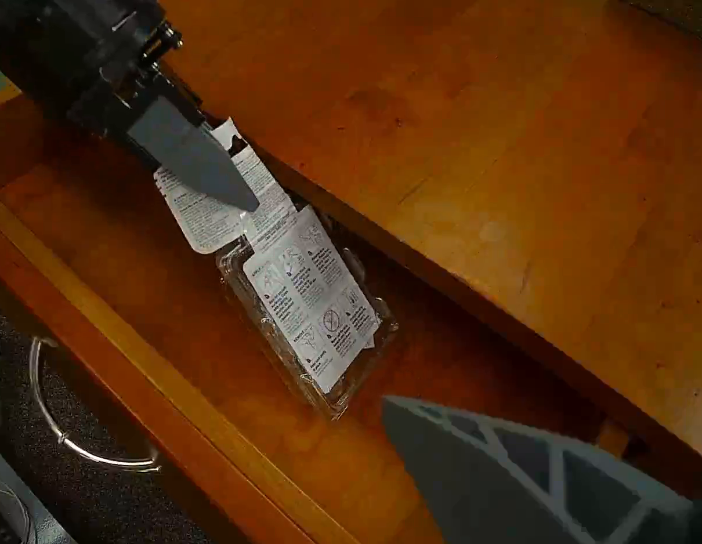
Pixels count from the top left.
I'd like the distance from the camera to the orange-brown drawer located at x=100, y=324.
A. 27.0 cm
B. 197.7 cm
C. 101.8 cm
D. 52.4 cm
A
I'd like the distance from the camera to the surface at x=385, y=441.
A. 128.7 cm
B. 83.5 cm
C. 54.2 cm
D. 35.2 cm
D
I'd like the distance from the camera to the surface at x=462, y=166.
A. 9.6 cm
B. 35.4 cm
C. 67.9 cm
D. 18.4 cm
B
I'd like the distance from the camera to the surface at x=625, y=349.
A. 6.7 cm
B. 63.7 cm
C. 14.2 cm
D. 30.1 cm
D
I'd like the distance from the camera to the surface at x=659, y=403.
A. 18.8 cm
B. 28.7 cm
B
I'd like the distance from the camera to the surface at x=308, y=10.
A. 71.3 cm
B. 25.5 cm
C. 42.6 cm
C
